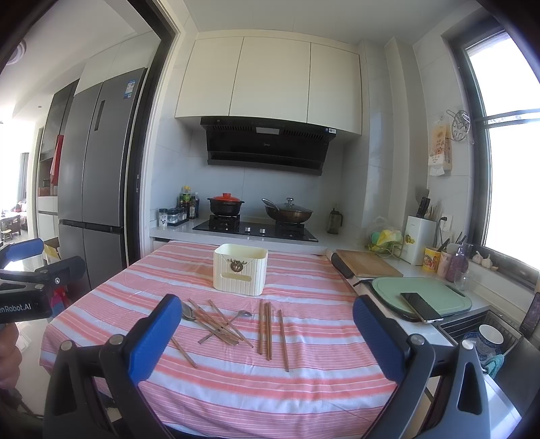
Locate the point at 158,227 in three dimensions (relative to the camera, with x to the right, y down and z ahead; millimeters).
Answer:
(-656, -37, 1139)

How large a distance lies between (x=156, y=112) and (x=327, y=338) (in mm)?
1296

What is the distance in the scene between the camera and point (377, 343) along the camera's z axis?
0.080 meters

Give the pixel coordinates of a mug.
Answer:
(491, 338)

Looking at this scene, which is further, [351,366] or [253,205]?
[253,205]

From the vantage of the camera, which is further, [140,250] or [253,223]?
[253,223]

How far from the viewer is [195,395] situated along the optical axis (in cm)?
25.1

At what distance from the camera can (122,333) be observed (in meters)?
0.342

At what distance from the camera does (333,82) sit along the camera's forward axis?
1.095 m

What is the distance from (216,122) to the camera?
117.0 cm

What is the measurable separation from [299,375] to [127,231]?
1.158 meters

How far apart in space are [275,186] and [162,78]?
3.798 feet

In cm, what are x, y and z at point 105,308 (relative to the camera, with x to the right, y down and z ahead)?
(-43.1, 20.0, 40.5)

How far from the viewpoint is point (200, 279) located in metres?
0.693

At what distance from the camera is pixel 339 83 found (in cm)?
109.6

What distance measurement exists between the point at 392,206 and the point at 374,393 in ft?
3.673

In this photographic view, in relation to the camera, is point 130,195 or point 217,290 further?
point 130,195

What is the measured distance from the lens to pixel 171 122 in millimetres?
1133
